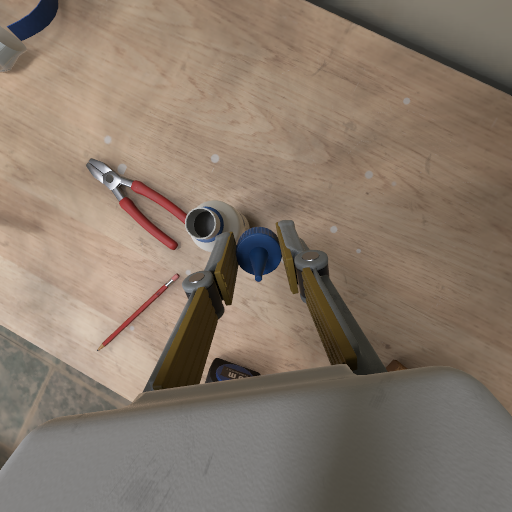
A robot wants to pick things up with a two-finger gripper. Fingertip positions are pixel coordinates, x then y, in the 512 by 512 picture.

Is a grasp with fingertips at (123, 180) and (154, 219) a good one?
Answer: No

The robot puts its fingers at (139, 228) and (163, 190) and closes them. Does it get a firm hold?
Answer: Yes

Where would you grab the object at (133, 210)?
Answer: [[125, 219], [153, 179]]

